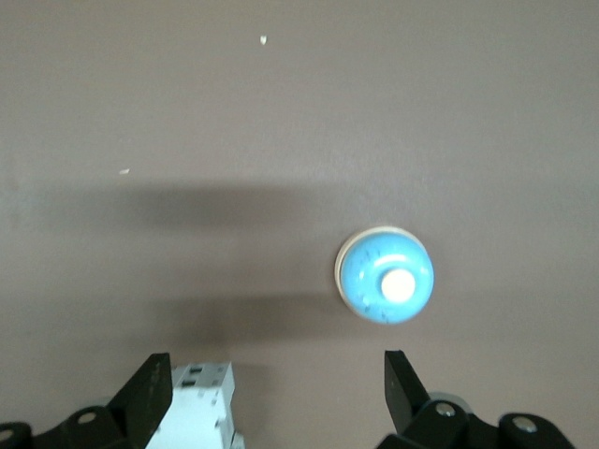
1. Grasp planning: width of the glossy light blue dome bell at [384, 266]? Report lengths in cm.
5.9 cm
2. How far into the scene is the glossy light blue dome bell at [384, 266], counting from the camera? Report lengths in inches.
8.6 in
